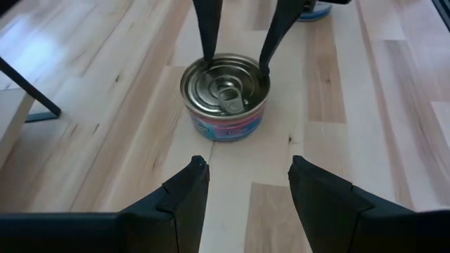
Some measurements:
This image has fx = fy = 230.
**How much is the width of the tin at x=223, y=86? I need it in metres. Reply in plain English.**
The tin at x=223, y=86 has a width of 0.084 m.

